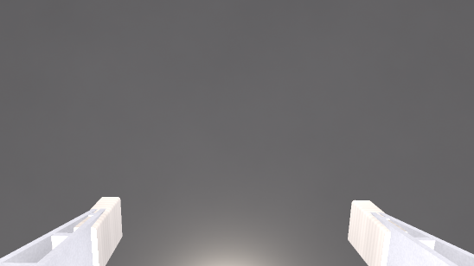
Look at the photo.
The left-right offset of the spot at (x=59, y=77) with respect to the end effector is 4.0 inches left.
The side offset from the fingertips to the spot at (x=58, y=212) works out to 3.8 inches left.
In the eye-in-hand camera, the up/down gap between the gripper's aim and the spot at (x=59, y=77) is 2.6 inches up.
